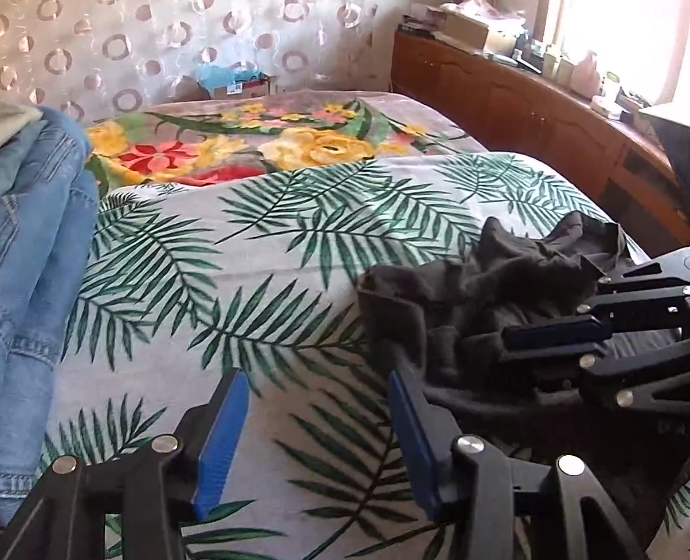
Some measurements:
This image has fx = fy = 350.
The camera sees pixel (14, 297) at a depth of 4.0 in.
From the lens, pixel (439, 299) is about 6.7 in away.
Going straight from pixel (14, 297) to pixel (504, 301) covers 9.4 in.
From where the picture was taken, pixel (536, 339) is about 5.1 in away.
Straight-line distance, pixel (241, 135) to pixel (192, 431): 38.3 in.
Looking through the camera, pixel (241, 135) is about 35.6 in away.
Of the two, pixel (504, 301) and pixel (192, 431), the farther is pixel (504, 301).
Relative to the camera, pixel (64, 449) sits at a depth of 4.4 in.
